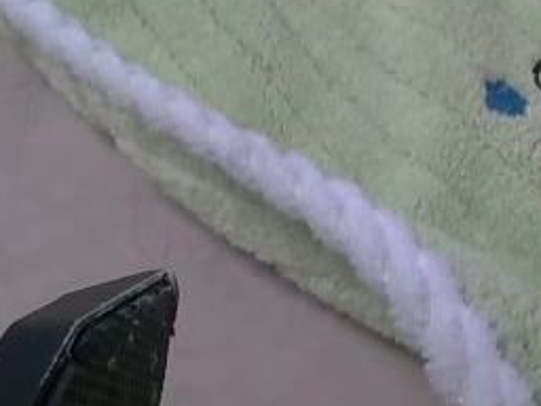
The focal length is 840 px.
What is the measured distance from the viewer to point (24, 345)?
0.242ft

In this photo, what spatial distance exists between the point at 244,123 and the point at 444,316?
59 mm

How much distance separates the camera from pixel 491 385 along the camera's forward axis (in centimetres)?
11.7

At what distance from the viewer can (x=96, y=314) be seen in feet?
0.266

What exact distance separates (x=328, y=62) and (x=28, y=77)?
0.206 ft

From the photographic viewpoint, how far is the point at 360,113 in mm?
163

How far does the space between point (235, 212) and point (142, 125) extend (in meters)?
0.025

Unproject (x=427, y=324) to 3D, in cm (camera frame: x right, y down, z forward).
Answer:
(2.4, 1.8, 12.2)

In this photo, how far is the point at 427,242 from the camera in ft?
0.473

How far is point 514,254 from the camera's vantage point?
146 millimetres

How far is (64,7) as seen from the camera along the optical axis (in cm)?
17.4

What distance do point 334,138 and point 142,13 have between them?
4.8 cm

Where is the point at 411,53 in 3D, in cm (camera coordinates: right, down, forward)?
(2.9, -3.1, 17.1)

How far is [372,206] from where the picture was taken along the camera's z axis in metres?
0.136

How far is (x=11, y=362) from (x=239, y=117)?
9.6cm

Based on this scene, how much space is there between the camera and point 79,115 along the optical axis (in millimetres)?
178

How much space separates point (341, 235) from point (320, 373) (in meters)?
0.030

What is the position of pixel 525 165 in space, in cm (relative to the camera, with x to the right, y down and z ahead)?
(4.9, -0.7, 15.7)
